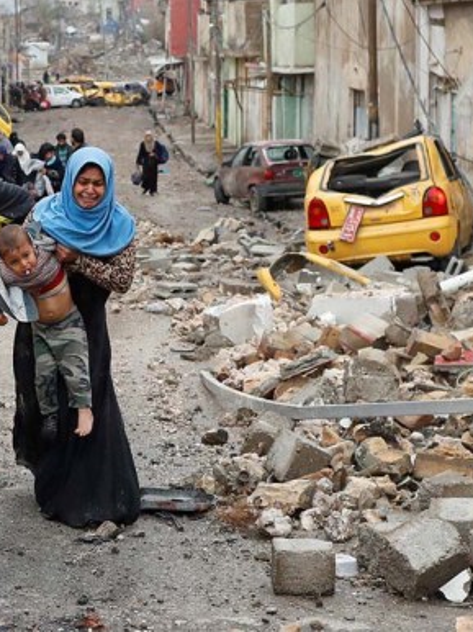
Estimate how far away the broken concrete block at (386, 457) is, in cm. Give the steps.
Edges: (354, 457), (409, 457)
Actual size ≈ 25.2 cm
Size in pixels = 409 - 354 = 55 px
Focal length ≈ 1730 px
Distance = focal length × actual size / size in pixels = 1730 × 25.2 / 55 = 792.7 cm
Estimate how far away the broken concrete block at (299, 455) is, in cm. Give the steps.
Edges: (267, 455), (332, 455)
Actual size ≈ 29.4 cm
Size in pixels = 332 - 267 = 65 px
Distance = focal length × actual size / size in pixels = 1730 × 29.4 / 65 = 782.5 cm
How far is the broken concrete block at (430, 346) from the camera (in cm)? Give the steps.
Edges: (407, 342), (461, 347)
Actual size ≈ 32.3 cm
Size in pixels = √((461 - 407)² + (347 - 342)²) = 54 px
Distance = focal length × actual size / size in pixels = 1730 × 32.3 / 54 = 1034.8 cm
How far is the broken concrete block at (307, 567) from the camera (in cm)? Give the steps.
Edges: (270, 567), (335, 567)
Actual size ≈ 23.5 cm
Size in pixels = 335 - 270 = 65 px
Distance = focal length × actual size / size in pixels = 1730 × 23.5 / 65 = 625.5 cm
